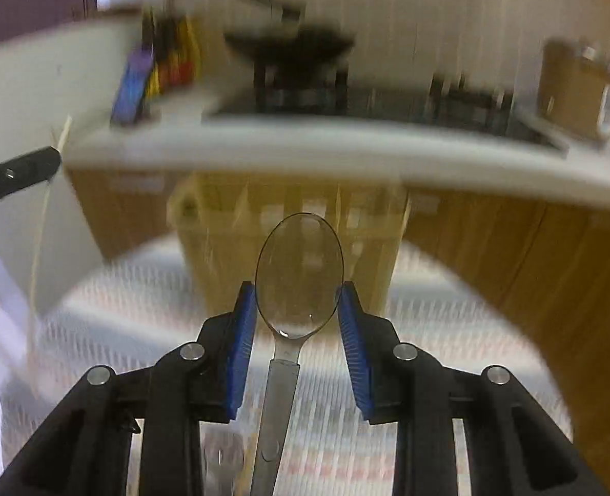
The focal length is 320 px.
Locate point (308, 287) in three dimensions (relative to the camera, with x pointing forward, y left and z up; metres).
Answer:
(0.138, -0.002, -0.017)

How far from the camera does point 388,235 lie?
0.231 m

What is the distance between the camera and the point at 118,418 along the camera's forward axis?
0.207 ft

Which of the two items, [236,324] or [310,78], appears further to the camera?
[310,78]

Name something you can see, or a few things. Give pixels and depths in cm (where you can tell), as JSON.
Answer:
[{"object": "slotted tan plastic basket", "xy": [219, 242], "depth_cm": 25.0}, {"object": "glossy clear plastic spoon", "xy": [299, 276]}]

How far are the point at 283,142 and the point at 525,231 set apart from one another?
46.6 centimetres

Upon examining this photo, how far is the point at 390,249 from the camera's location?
0.243 metres

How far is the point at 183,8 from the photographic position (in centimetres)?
77.7

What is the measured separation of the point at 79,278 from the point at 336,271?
2.506 feet

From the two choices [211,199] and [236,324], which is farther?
[211,199]

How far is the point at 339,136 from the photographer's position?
0.447 m

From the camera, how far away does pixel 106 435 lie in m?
0.055

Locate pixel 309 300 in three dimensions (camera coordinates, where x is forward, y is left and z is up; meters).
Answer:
(0.136, -0.002, -0.023)

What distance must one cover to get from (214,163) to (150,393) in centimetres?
47.0

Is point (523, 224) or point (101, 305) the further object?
point (523, 224)

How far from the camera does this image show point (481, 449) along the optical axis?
0.058 meters

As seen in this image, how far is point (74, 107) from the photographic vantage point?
0.532 metres

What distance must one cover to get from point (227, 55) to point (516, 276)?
1042 millimetres
